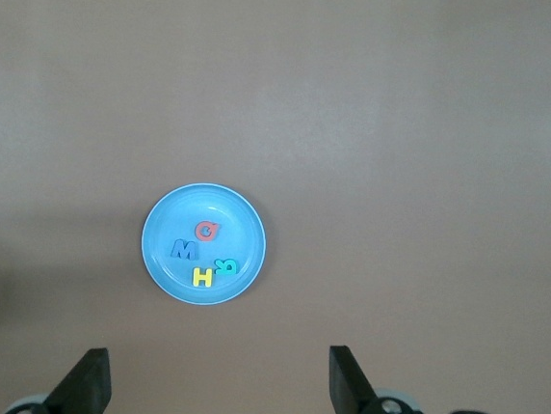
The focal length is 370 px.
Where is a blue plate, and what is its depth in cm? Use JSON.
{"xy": [159, 262], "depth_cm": 60.7}
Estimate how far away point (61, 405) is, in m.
0.113
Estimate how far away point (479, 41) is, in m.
0.580
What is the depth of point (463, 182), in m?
0.610
